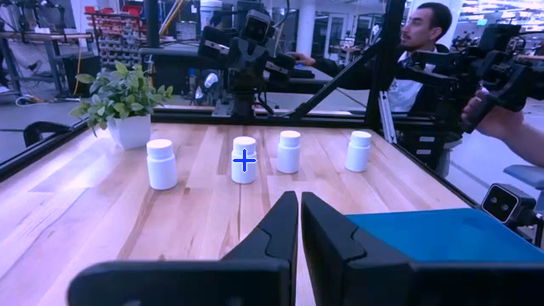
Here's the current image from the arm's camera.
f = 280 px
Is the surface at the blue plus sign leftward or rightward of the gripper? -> Left.
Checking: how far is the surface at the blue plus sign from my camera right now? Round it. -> 19 inches.
